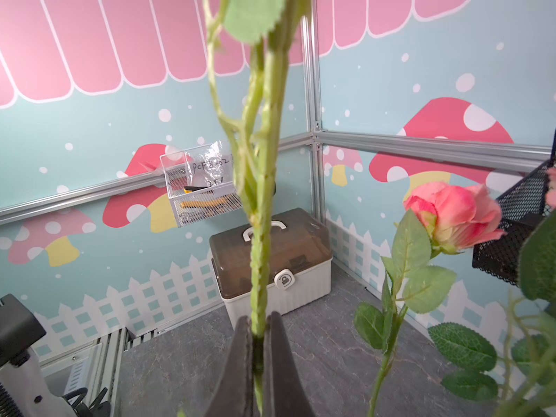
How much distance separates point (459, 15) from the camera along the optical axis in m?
0.418

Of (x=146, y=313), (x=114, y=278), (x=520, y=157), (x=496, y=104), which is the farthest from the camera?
(x=146, y=313)

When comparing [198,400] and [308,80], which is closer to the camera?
[198,400]

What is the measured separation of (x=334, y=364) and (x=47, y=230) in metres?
0.760

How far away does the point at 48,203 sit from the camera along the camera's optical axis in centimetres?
49.4

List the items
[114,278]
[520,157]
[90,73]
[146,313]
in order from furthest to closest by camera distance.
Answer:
[146,313], [114,278], [90,73], [520,157]

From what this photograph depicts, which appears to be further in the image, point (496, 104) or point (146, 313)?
point (146, 313)

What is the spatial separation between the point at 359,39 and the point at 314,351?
720 mm

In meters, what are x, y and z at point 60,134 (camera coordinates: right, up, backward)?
(-0.507, 0.160, -0.486)

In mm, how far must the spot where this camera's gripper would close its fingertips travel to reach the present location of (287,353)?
22

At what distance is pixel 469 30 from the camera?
0.413 meters

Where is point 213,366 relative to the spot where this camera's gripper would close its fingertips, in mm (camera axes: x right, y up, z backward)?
(-155, -318, -482)

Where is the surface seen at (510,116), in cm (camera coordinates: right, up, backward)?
(36.1, 13.4, -40.2)

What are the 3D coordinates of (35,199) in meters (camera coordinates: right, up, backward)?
(-0.579, 0.020, -0.496)

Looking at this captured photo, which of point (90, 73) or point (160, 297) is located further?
point (160, 297)

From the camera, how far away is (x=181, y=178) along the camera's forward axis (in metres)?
0.584

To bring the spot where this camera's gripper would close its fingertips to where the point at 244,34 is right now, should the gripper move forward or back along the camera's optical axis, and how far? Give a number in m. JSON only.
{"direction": "back", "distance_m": 0.034}

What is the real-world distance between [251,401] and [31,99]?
70.4 centimetres

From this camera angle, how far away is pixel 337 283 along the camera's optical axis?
2.588 ft

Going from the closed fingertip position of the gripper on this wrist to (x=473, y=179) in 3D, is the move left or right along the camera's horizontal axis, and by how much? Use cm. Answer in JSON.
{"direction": "right", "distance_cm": 36.6}

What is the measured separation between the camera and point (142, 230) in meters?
0.634

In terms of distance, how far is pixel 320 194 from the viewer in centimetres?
88.1

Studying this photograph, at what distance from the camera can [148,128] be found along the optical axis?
1.869ft

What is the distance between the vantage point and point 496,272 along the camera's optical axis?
0.308 m

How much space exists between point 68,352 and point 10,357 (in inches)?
25.27

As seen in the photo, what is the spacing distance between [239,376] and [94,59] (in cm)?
68.1

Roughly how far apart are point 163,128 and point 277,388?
0.653 meters
